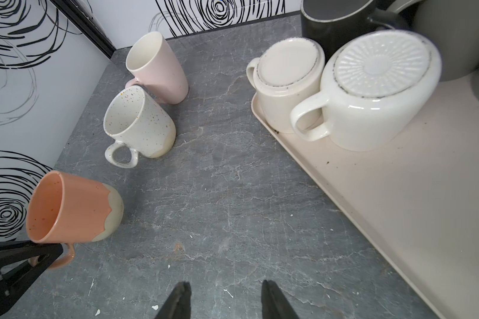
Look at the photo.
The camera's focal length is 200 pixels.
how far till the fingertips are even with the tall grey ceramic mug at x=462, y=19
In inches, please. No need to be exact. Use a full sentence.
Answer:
The approach depth from the fingertips to the tall grey ceramic mug at x=462, y=19 is about 6 inches.
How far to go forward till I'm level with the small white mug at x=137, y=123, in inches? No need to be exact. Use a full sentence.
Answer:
Ignoring sideways offset, the small white mug at x=137, y=123 is ahead of the fingertips along the gripper's axis by 10 inches.
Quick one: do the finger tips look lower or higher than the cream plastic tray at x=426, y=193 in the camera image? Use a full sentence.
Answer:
In the camera image, the finger tips appear lower than the cream plastic tray at x=426, y=193.
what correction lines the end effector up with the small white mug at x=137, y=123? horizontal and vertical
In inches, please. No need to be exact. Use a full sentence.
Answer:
The lateral and vertical move bringing the gripper in line with the small white mug at x=137, y=123 is 5 inches left and 1 inch up.
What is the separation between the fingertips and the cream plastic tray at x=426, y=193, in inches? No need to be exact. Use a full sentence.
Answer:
Right now, the cream plastic tray is 9 inches from the gripper tips.
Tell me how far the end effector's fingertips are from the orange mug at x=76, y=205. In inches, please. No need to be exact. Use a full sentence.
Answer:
Measured at the fingertips, my distance to the orange mug at x=76, y=205 is 10 inches.
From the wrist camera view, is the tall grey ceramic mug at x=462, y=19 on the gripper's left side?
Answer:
no
